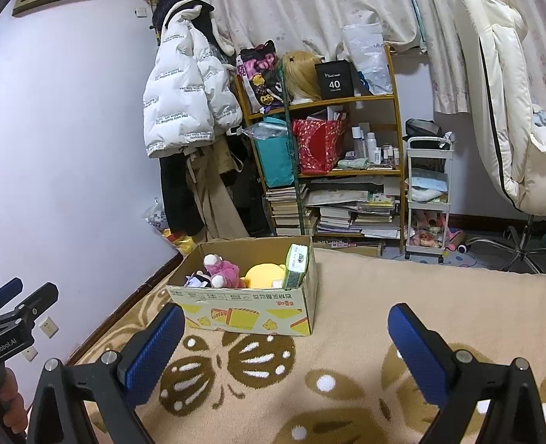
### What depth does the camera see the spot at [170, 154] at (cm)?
94.0 cm

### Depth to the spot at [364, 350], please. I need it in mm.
311 mm

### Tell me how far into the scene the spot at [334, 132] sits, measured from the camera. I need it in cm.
96.8 cm

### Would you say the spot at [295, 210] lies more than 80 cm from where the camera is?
yes

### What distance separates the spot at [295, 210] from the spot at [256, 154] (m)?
0.333 m

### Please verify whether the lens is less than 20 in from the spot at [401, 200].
no

